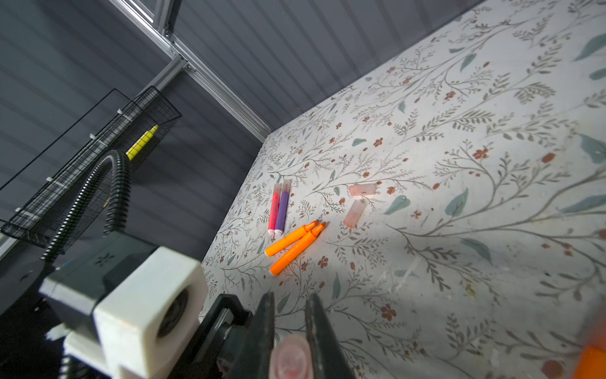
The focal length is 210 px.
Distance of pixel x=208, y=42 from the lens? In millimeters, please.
approximately 663 mm
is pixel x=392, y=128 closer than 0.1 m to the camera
no
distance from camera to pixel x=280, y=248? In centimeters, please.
approximately 37.1 cm
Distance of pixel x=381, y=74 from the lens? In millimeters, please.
approximately 461 mm
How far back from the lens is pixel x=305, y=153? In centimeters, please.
approximately 51.5 cm
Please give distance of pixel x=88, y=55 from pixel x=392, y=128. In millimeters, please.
approximately 778 mm
